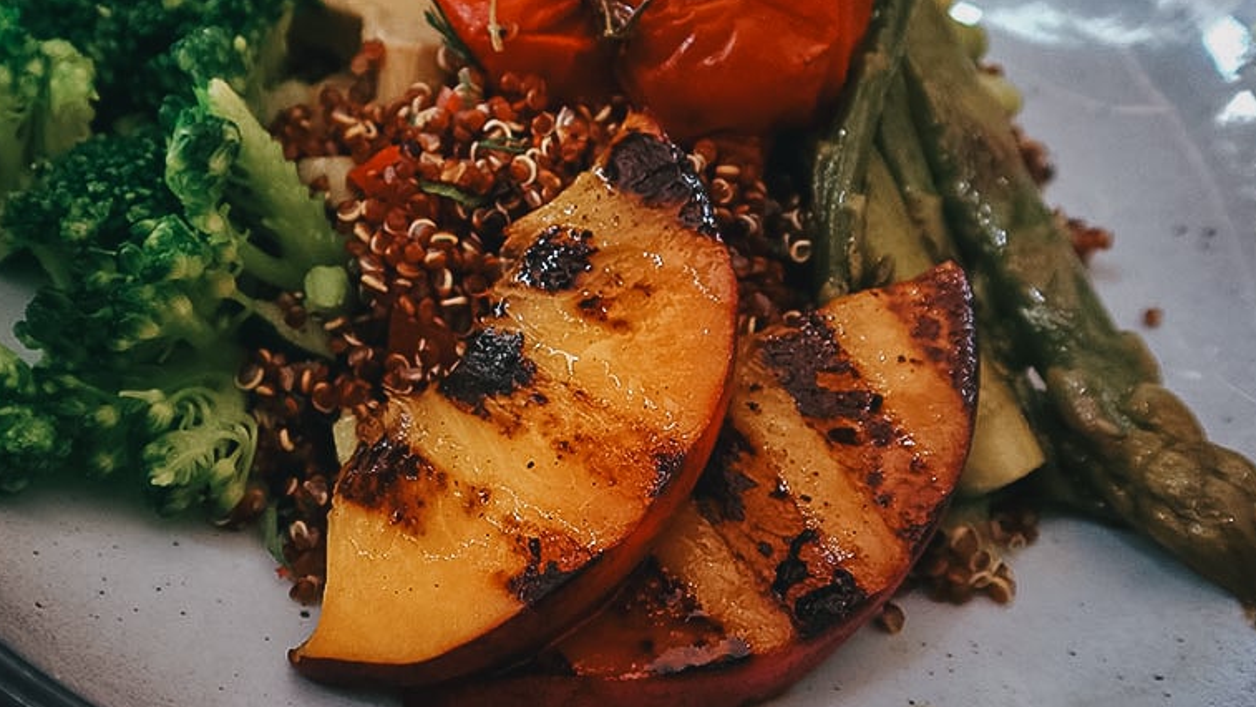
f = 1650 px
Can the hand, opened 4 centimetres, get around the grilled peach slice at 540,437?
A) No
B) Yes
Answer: B
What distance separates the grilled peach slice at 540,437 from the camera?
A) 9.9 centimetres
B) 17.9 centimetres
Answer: B
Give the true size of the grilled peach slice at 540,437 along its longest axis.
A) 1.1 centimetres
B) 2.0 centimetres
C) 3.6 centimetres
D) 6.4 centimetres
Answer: D
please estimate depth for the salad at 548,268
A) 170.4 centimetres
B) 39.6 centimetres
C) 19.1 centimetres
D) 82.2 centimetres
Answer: C
